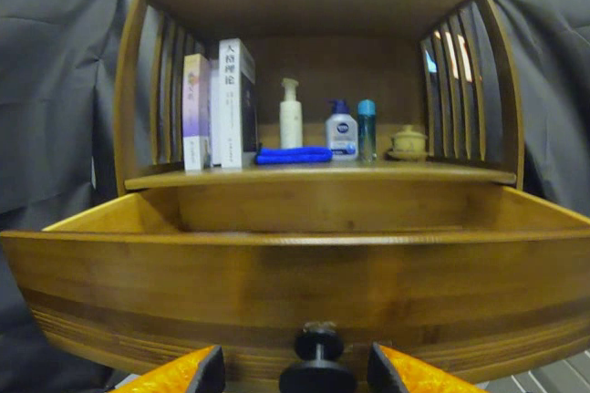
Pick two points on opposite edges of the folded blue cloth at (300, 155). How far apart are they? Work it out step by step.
Physical size ~ 13.8 cm
Opposite edges: (255, 156), (333, 155)
Size in the image = sqrt((333 - 255)**2 + (156 - 155)**2) = 78 px
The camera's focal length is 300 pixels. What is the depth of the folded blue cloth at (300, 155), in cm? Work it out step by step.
Distance = focal length * physical size / size in the image = 300 * 13.8 / 78 = 53.1 cm
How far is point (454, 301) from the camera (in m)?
0.138
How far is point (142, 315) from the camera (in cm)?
15.4
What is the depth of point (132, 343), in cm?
16.3
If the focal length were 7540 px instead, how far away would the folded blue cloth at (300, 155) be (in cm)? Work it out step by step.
Distance = focal length * physical size / size in the image = 7540 * 13.8 / 78 = 1334.0 cm
